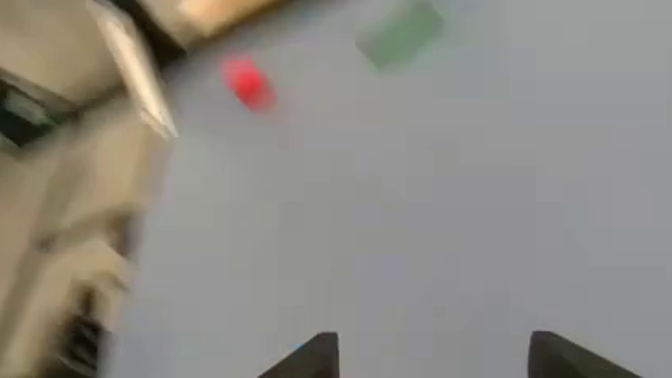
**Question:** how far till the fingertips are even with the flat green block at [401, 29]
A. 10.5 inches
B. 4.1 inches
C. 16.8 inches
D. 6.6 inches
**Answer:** C. 16.8 inches

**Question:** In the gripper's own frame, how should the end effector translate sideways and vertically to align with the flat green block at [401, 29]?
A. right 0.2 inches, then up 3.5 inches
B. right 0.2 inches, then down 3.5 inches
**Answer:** A. right 0.2 inches, then up 3.5 inches

